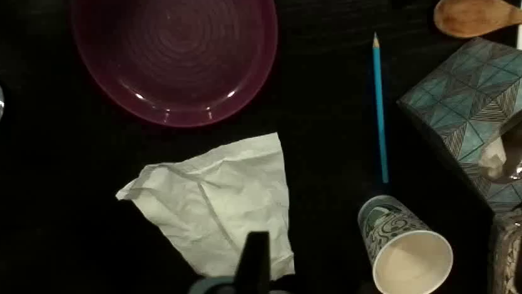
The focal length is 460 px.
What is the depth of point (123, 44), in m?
0.447
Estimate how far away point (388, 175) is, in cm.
56.0
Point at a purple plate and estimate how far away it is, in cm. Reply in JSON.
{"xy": [174, 31], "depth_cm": 44.9}
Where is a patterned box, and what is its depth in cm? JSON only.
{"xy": [486, 86], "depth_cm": 41.4}
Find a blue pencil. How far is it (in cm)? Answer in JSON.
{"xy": [378, 69], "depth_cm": 49.7}
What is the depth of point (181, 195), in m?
0.523
